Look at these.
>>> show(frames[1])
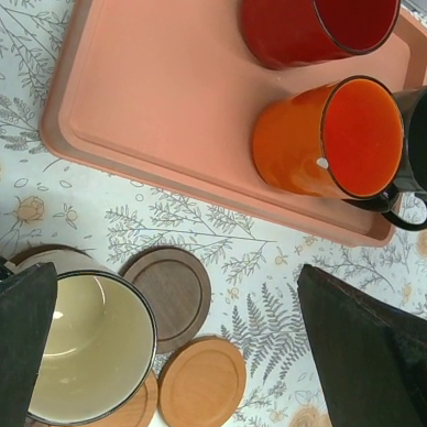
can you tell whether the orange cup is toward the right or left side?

right

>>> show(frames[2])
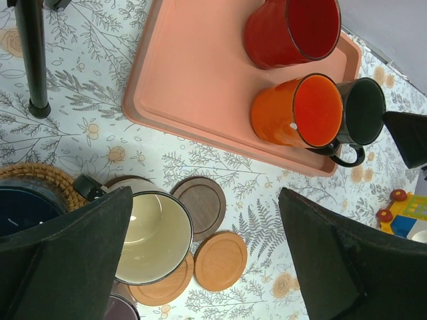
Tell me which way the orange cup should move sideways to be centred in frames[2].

left

